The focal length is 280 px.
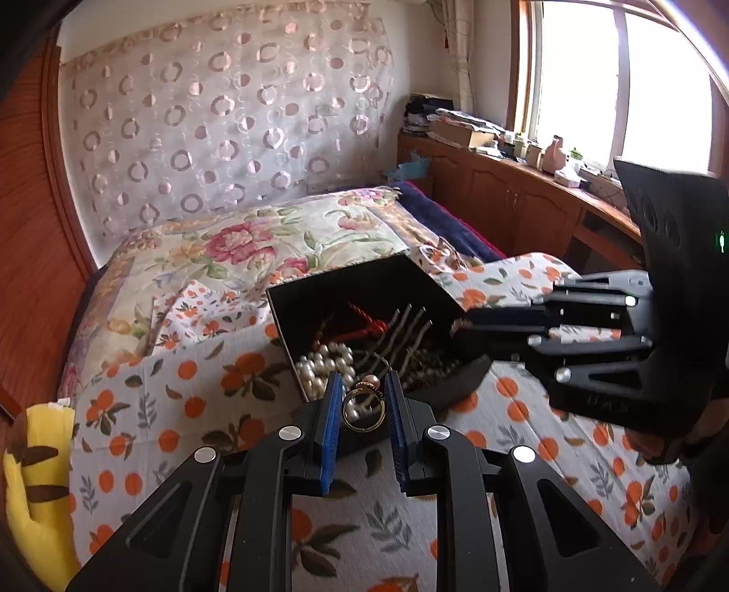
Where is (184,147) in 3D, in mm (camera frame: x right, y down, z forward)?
(-1145, -1036, 1294)

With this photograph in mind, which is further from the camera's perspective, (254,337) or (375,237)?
(375,237)

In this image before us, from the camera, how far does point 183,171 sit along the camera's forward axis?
1387 mm

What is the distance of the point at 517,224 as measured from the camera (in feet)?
4.236

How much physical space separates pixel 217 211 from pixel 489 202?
5.798 ft

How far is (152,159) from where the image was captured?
3.995ft

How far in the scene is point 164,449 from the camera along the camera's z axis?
0.156 metres

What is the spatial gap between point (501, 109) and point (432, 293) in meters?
2.022

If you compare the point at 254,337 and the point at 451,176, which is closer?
the point at 254,337

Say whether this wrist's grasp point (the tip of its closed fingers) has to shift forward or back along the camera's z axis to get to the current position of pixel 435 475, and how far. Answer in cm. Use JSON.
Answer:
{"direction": "back", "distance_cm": 6.5}

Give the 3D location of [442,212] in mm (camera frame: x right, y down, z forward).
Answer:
(335, -418, 1120)

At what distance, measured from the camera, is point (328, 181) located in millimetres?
1912

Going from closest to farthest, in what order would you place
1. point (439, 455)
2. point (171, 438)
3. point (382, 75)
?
point (439, 455) < point (171, 438) < point (382, 75)

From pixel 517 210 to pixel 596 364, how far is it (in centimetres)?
147.5

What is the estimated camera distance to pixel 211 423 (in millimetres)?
180

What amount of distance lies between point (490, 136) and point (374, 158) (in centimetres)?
89.5

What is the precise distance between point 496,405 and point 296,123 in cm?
198.5

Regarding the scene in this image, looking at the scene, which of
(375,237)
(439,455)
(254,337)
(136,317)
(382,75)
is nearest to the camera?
(439,455)

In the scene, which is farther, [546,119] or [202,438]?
[546,119]

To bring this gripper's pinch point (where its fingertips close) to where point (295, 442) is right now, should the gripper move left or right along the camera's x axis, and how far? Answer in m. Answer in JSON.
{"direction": "left", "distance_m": 0.020}

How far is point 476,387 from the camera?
0.651 ft

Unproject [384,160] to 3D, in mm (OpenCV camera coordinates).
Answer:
(158, -1166, 1972)

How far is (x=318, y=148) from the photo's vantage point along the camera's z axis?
1731 millimetres

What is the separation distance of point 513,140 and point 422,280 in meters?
1.805

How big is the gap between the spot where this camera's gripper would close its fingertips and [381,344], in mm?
78

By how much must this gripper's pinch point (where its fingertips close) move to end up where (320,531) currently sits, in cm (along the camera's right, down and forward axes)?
(-2.6, 10.1, 0.0)

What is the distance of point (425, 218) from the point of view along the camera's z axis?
111.2 cm
